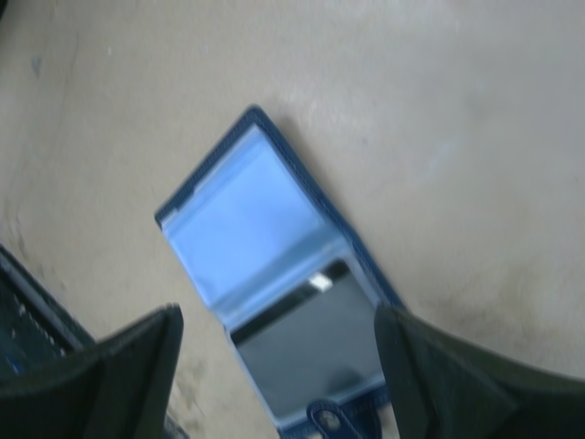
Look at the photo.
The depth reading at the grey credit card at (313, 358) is 7.9 inches.
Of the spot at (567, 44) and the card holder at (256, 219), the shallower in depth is the spot at (567, 44).
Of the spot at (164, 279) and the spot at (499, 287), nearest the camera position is the spot at (499, 287).
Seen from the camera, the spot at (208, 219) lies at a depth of 8.7 inches.
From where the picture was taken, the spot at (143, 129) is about 10.5 inches away.
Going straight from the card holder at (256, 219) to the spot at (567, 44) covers 5.8 inches.
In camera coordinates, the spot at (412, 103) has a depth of 7.0 inches.
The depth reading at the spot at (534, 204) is 6.2 inches.
